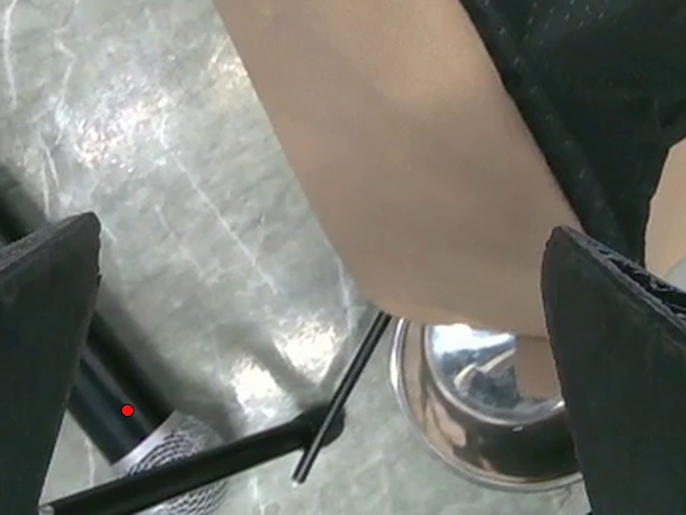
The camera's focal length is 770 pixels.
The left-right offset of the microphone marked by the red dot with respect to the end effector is 91 mm left.
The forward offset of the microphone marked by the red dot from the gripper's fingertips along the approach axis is 39 mm.
